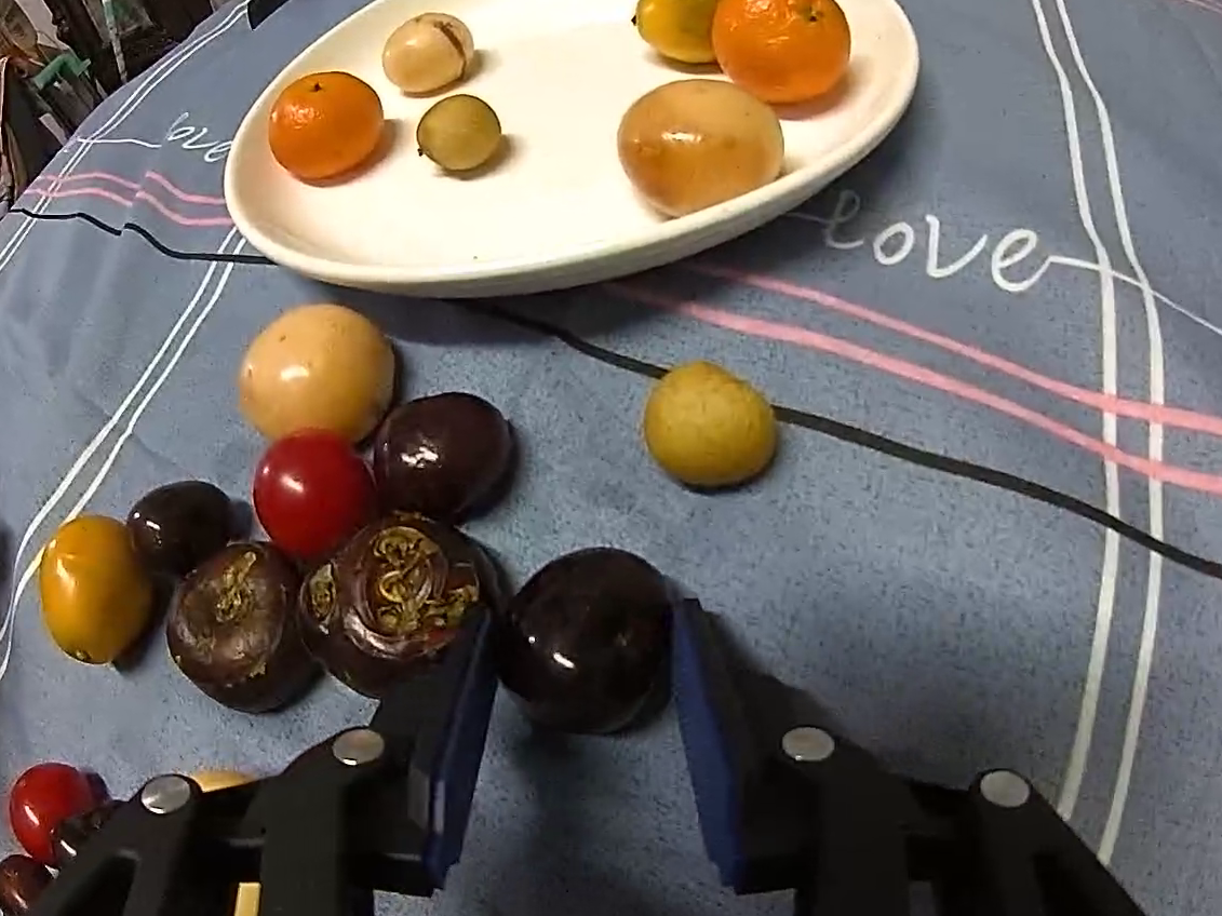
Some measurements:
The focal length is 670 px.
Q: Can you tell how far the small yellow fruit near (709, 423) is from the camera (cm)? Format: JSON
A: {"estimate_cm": 13.1}
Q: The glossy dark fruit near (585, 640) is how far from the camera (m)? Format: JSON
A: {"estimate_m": 0.111}
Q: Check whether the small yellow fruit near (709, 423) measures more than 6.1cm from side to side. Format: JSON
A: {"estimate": false}
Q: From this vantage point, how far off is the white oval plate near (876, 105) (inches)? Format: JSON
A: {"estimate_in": 6.3}
